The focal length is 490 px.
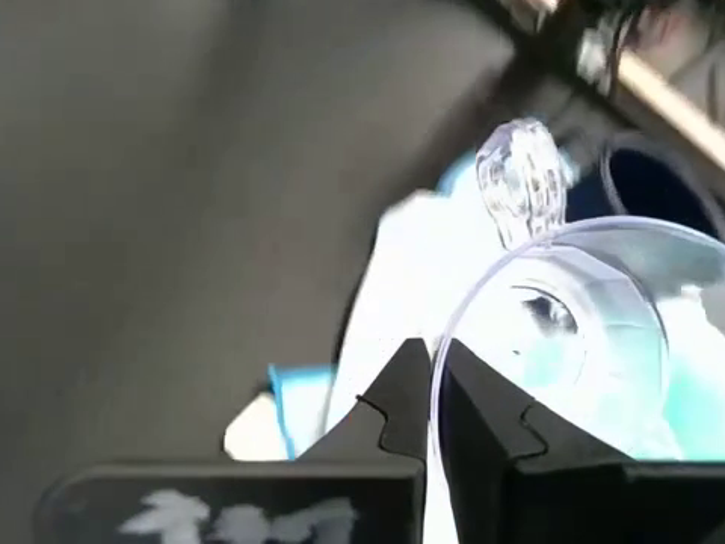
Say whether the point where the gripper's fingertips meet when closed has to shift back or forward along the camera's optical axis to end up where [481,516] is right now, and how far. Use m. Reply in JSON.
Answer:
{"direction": "back", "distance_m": 0.039}

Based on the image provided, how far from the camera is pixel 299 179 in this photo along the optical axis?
13.40 inches

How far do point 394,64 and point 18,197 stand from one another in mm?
319

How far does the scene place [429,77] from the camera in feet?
1.509

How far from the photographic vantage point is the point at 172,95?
0.327 metres

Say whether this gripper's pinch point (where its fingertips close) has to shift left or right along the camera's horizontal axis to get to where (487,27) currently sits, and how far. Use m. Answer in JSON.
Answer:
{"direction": "right", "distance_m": 0.129}

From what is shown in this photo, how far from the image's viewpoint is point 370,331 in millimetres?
282

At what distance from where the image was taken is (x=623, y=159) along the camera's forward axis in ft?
0.939

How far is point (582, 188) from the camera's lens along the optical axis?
0.272 metres

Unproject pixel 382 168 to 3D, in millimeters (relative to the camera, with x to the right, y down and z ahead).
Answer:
(16, -80, 378)

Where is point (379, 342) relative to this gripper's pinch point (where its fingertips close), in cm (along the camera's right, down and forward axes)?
(-0.5, 2.1, 17.0)

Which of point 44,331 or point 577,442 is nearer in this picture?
point 577,442

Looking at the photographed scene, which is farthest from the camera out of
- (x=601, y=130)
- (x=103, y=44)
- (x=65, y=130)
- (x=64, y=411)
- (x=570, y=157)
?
(x=601, y=130)

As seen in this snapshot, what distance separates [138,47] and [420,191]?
0.727ft

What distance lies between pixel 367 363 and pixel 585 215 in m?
0.148

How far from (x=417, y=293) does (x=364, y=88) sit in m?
0.205

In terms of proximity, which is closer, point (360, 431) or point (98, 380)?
point (360, 431)

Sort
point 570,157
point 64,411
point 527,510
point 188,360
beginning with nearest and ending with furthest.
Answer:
1. point 527,510
2. point 64,411
3. point 188,360
4. point 570,157

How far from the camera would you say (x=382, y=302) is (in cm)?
29.5

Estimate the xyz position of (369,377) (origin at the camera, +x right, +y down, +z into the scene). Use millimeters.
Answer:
(4, 57, 266)

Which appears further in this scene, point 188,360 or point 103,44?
point 103,44

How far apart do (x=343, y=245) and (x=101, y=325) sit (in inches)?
5.92

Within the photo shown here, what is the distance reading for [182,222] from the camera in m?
0.289

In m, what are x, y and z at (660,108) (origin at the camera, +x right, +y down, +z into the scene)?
(0.413, -0.227, 0.651)

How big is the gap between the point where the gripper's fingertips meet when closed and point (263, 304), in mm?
193

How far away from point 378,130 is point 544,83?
274 millimetres

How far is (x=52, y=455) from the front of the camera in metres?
0.215
